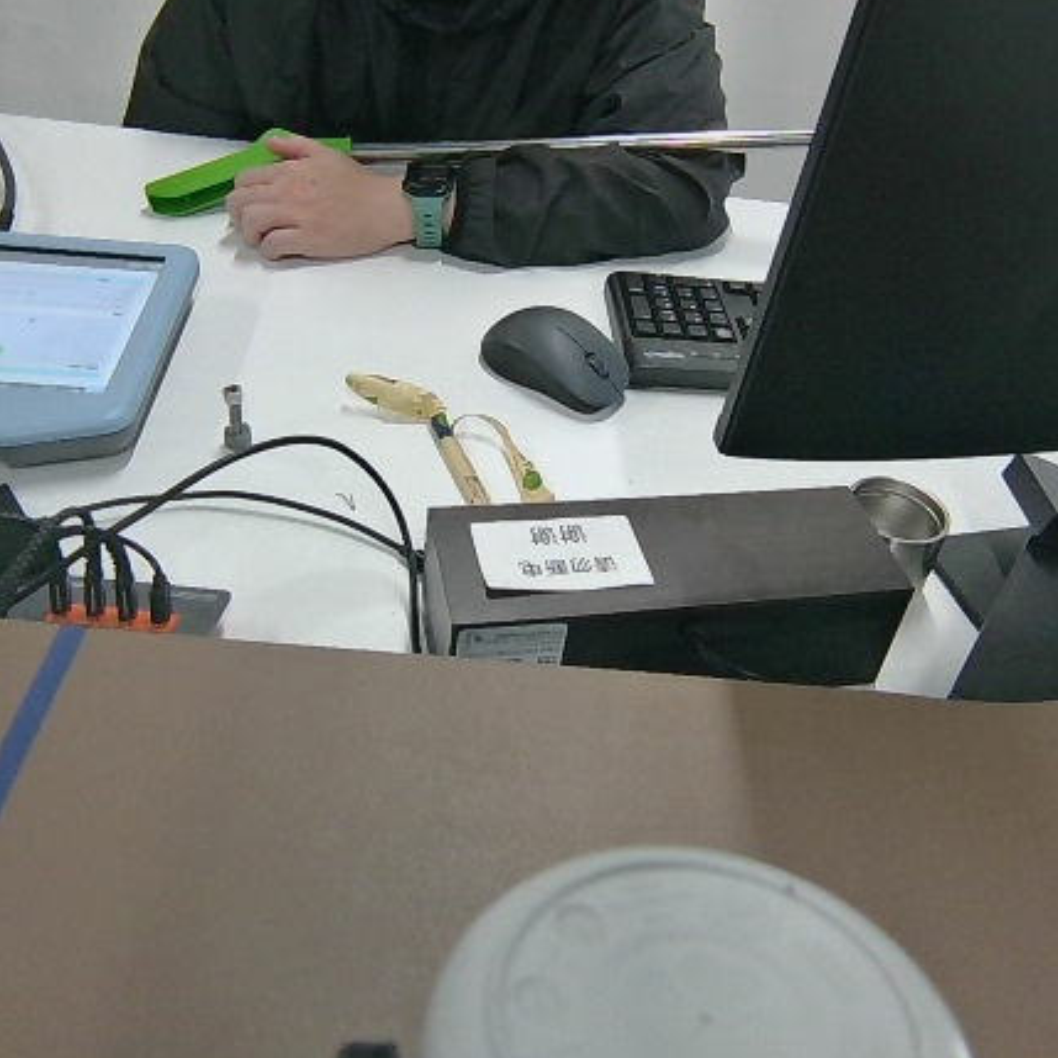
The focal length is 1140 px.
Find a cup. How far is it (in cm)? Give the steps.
Pixel: (908, 516)
Endpoints: (883, 476), (936, 559)
Apparent size = √((936 - 883)² + (559 - 476)²) = 98 px
Actual size ≈ 5.5 cm
Depth = focal length · actual size / apparent size = 1140 · 5.5 / 98 = 64.0 cm
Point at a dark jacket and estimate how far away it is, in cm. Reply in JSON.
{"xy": [289, 28], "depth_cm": 94.8}
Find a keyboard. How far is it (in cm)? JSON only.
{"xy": [679, 326], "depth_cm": 81.8}
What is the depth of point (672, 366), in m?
0.780
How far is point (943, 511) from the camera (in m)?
0.627
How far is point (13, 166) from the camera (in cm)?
92.7
